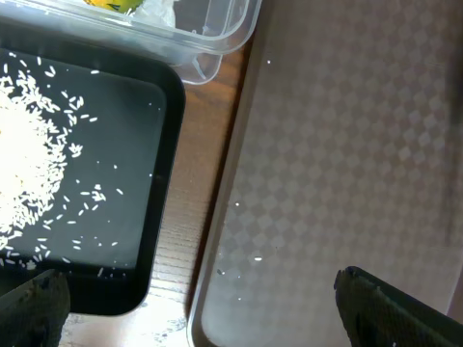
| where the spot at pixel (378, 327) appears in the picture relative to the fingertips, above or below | below |
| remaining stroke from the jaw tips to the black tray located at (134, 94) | 18.0 cm |
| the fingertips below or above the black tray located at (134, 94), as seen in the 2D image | below |
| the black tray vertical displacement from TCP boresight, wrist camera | 1.9 cm up |
